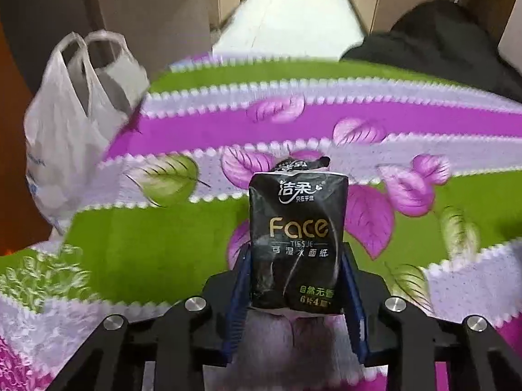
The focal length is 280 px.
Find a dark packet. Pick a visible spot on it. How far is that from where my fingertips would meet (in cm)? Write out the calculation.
Where the fingertips would meet: pixel (294, 252), depth: about 13.1 cm
Dark packet: pixel (297, 202), depth: about 11.1 cm
Forward = object depth - fingertip depth = 11.1 - 13.1 = -2.0 cm
Right of the fingertips: about 0.1 cm
Down from the fingertips: about -2.6 cm
Straight-line distance = sqrt(forward^2 + right^2 + down^2) = sqrt((-2.0)^2 + 0.1^2 + (-2.6)^2) = 3.3 cm
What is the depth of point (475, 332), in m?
0.06
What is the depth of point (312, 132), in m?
0.19
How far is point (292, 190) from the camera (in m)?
0.11
